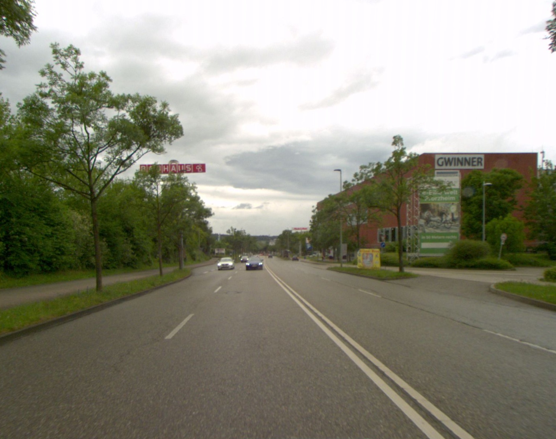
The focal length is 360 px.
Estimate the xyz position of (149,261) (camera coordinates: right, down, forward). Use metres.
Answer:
(-15.55, 4.94, 41.76)

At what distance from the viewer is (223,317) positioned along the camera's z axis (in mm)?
9634

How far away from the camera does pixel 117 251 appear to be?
3150 centimetres

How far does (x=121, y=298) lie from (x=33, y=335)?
596 centimetres

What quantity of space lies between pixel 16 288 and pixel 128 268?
56.6 feet

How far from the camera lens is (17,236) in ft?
63.5

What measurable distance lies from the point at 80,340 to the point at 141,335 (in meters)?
1.26

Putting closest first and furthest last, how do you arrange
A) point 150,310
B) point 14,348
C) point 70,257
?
point 14,348 → point 150,310 → point 70,257

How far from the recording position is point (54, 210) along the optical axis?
22.3 m

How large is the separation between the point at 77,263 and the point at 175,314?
64.3 ft

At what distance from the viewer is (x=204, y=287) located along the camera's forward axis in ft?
63.1

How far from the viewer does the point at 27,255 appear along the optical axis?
1961cm

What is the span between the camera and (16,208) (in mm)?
19659

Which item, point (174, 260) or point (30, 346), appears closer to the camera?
point (30, 346)

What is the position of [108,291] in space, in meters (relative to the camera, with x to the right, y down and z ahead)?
(-6.53, 2.73, 13.06)

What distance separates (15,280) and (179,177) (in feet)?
36.0

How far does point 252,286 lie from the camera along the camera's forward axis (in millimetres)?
18942

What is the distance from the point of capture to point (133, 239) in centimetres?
3565

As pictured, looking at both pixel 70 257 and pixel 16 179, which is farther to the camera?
pixel 70 257

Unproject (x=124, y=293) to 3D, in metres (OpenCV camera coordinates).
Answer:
(-6.36, 3.02, 14.16)

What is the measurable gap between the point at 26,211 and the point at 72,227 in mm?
4538

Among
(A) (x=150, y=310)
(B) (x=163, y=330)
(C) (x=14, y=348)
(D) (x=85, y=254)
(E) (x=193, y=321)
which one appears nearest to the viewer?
(C) (x=14, y=348)

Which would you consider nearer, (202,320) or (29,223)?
(202,320)
